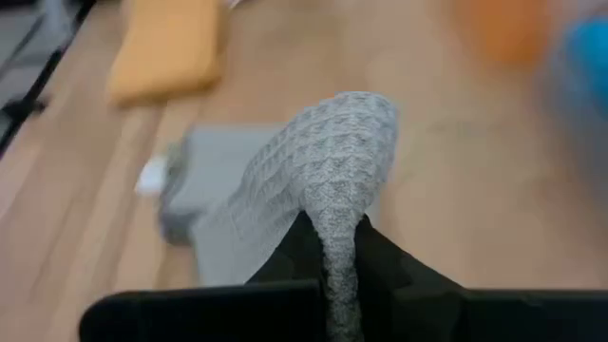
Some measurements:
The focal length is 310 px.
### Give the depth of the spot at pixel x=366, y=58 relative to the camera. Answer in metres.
0.352 metres

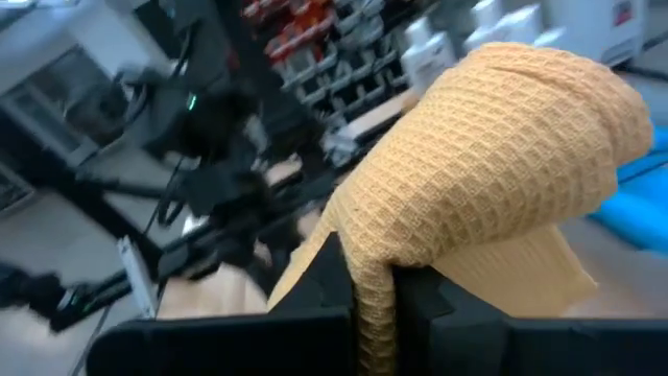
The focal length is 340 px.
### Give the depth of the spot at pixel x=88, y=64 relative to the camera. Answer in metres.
4.135 metres

